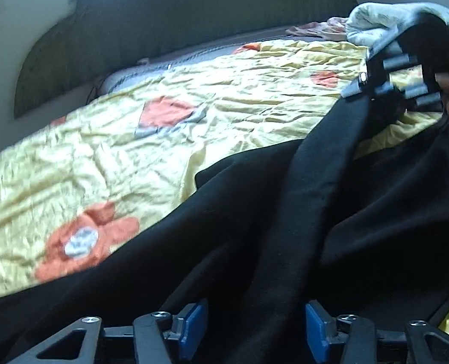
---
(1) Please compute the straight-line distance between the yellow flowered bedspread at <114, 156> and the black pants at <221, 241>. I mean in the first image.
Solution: 25.5 cm
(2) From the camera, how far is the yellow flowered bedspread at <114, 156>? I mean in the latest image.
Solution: 37.5 cm
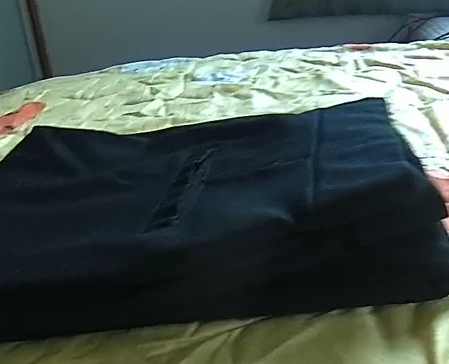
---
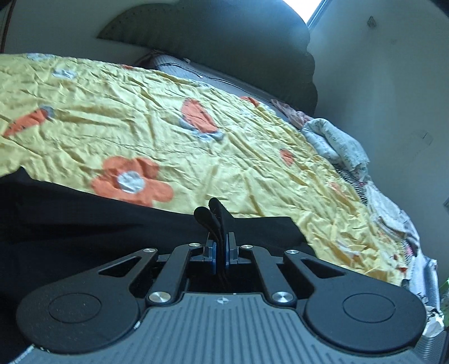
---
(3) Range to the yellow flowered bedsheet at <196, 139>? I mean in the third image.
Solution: 37.1 cm
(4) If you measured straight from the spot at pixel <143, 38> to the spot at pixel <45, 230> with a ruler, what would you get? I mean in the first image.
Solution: 124.8 cm
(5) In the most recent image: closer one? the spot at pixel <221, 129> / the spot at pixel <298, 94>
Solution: the spot at pixel <221, 129>
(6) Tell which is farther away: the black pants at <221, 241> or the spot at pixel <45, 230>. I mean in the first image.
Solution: the spot at pixel <45, 230>
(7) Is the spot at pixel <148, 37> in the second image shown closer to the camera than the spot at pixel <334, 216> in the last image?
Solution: no
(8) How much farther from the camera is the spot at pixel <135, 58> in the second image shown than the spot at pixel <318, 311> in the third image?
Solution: 150.5 cm
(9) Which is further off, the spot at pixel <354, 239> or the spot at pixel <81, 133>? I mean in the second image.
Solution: the spot at pixel <81, 133>
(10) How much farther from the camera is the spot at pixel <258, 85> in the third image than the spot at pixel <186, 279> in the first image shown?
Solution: 137.7 cm
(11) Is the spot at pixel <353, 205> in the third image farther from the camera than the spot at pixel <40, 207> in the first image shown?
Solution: yes
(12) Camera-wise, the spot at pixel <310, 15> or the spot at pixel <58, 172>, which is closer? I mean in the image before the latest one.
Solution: the spot at pixel <58, 172>
